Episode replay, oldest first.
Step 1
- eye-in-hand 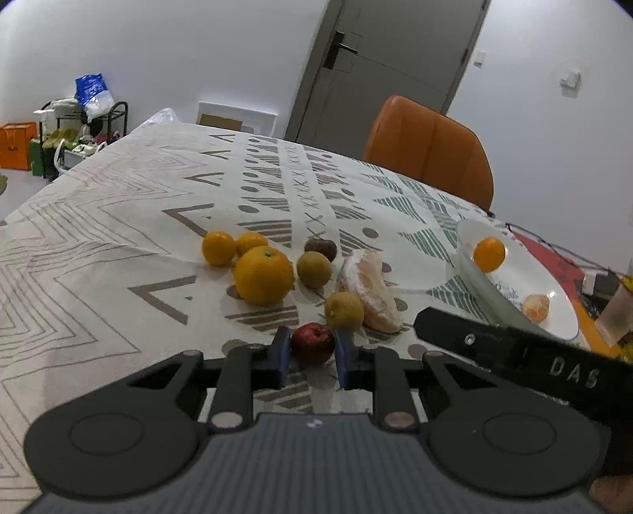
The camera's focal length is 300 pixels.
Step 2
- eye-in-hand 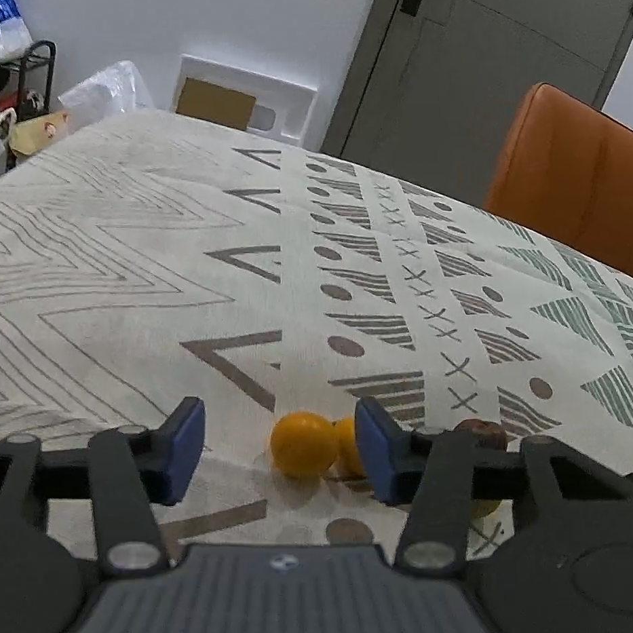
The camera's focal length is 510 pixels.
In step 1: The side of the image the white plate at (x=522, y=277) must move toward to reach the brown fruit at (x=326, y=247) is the left.
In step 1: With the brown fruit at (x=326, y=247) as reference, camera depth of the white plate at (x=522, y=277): farther.
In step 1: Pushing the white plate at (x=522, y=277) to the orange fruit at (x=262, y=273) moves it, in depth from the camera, closer
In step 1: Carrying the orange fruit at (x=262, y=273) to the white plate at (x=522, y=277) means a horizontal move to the right in the frame.
